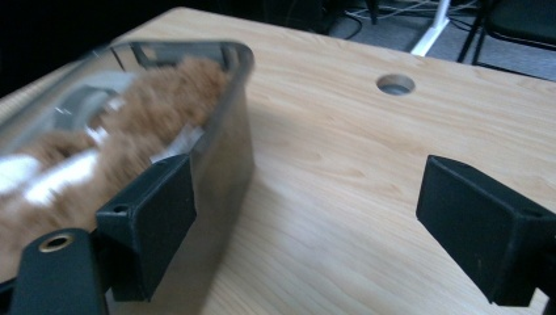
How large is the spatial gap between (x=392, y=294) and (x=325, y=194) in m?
0.103

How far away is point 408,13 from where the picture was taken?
1.792 meters

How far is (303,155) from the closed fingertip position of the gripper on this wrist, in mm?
210

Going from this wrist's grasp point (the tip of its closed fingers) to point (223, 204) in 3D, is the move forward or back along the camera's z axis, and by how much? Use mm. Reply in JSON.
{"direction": "forward", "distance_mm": 134}

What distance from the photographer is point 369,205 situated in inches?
10.64

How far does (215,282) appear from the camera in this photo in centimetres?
24.1

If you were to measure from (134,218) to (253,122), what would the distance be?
1.020ft

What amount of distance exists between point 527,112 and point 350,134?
0.202 meters

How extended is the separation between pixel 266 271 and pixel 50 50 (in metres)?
1.190

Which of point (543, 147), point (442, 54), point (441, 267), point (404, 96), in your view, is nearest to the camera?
point (441, 267)

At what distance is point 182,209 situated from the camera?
8.7cm

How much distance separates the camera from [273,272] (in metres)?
0.241

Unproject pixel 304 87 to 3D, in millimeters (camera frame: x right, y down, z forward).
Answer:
(39, -99, 405)

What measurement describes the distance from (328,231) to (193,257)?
11.9 centimetres

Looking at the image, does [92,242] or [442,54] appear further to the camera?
[442,54]

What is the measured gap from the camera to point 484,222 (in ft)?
0.231

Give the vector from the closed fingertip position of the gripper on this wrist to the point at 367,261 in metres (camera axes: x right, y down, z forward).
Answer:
(0.066, 0.080, 0.124)

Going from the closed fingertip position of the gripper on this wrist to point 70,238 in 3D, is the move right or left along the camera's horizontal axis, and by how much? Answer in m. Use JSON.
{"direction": "left", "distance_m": 0.054}

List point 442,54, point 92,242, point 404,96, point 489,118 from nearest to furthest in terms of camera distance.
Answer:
point 92,242
point 489,118
point 404,96
point 442,54

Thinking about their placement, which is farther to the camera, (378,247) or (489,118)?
(489,118)

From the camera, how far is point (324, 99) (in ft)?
1.258

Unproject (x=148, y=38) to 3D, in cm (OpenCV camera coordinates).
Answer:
(-26.5, -24.3, 58.3)

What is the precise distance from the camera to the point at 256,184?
30.2 centimetres

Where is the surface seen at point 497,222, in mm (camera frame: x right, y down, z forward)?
(52, 15, 67)

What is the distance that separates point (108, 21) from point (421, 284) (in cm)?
132.4

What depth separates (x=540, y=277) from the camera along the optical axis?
63 mm

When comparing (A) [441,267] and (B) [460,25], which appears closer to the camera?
(A) [441,267]
